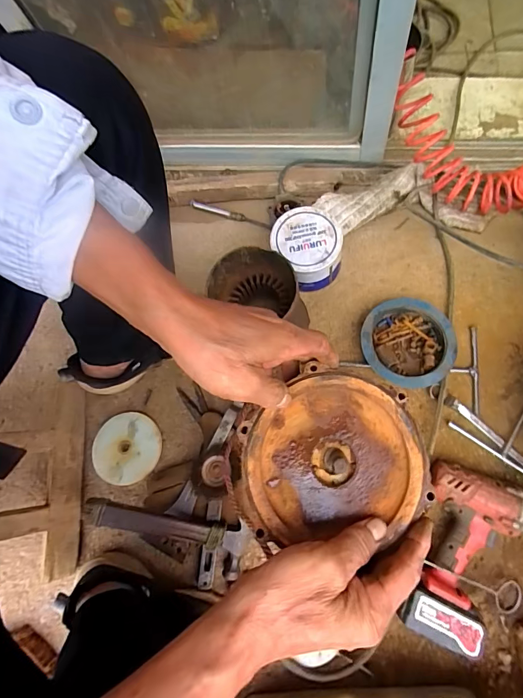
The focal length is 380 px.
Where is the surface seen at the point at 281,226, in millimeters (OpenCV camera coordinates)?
(36, -207, 609)

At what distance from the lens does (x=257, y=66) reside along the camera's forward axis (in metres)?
0.59

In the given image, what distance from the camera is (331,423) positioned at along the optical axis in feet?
1.06

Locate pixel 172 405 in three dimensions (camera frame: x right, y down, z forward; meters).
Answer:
(-0.150, 0.093, 0.680)

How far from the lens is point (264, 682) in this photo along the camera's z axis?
0.57 meters

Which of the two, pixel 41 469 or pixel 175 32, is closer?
pixel 175 32

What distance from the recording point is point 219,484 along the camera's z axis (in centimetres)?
61.6

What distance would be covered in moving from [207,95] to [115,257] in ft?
1.99

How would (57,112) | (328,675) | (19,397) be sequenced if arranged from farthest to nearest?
(19,397) → (328,675) → (57,112)

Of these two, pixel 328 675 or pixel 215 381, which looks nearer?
pixel 215 381

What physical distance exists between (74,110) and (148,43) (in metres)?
0.52

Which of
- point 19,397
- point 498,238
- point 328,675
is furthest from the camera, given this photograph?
point 19,397

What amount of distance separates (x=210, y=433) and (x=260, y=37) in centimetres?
62.4

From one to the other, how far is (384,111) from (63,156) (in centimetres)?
59.3

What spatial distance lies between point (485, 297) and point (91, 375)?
663 mm

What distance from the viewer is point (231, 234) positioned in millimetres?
726

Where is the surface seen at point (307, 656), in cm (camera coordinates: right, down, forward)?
(6.6, 41.0, 54.8)

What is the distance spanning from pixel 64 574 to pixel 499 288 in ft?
2.73

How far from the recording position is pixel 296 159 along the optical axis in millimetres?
747

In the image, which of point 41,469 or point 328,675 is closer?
point 328,675

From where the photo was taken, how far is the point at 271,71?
0.59 metres

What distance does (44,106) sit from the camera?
21.2 cm

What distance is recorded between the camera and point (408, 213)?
27.13 inches
